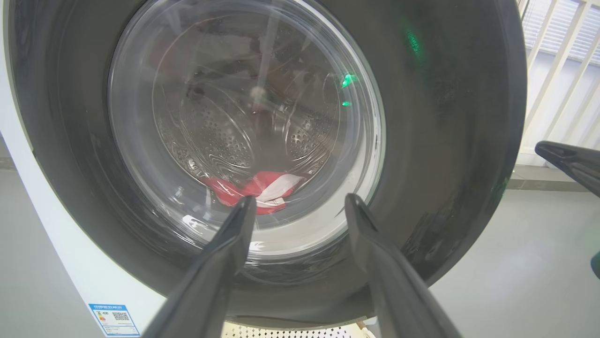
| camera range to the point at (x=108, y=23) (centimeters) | 22.6 |
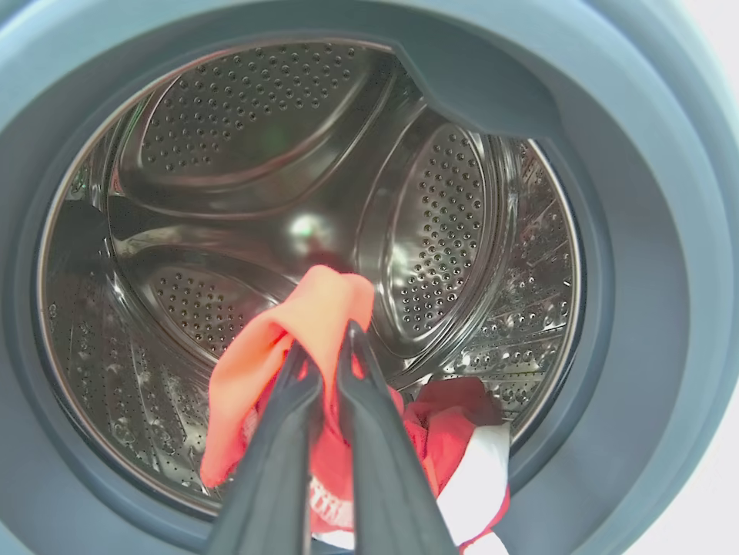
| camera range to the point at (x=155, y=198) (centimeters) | 43.8 |
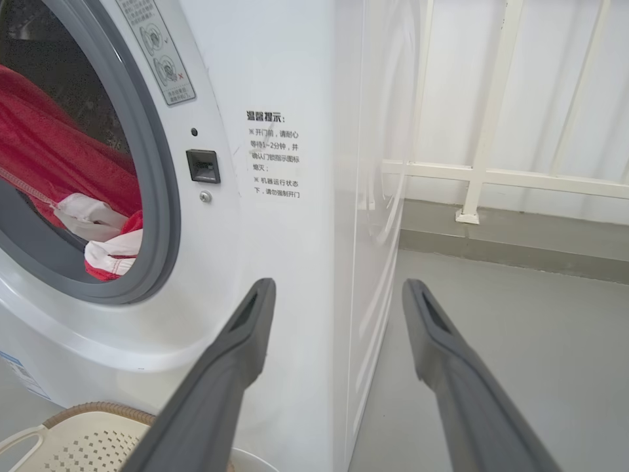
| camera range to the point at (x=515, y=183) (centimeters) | 103.2 |
